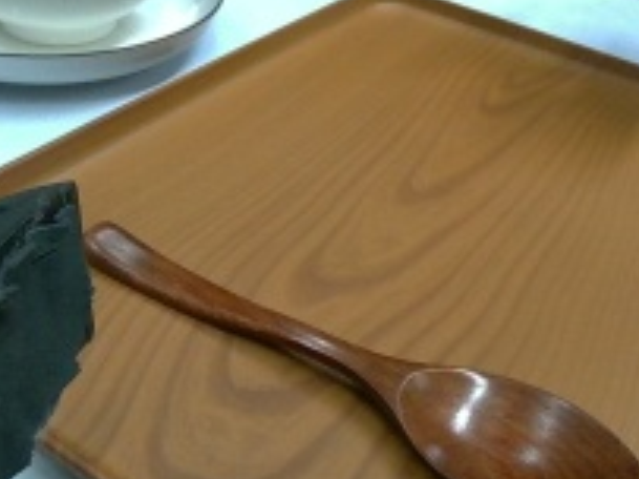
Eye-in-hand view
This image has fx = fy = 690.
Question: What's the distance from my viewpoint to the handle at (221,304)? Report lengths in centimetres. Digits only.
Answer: 22.0

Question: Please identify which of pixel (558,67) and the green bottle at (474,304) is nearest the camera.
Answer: no green bottle in view

